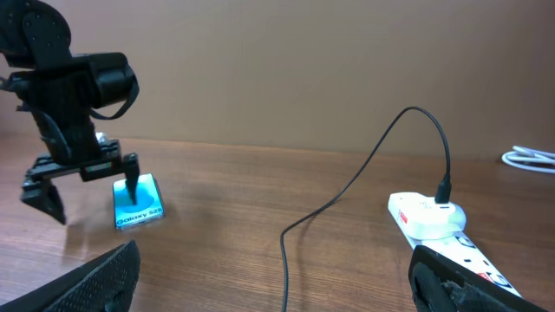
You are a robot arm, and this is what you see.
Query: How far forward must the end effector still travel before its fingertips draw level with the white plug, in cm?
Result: 18.6
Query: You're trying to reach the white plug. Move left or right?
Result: right
